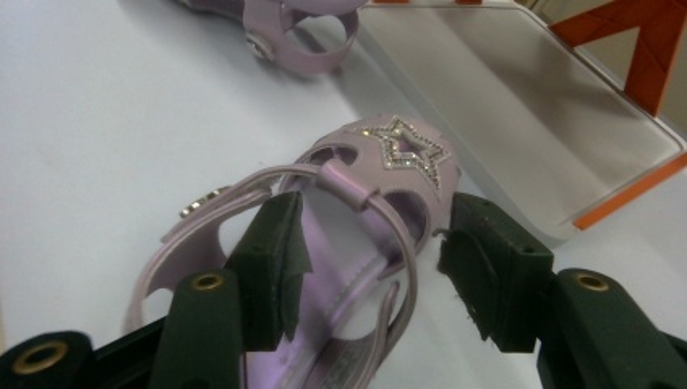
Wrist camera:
<question>Quick one: depth of the white two-level shelf @ [501, 98]?</question>
<answer>Estimated at 28.1 cm.</answer>
<question>Quick one: depth of the spot at [201, 148]?</question>
<answer>Estimated at 17.6 cm.</answer>
<question>Quick one: depth of the spot at [279, 106]?</question>
<answer>Estimated at 20.9 cm.</answer>
<question>Quick one: depth of the spot at [235, 60]?</question>
<answer>Estimated at 22.0 cm.</answer>
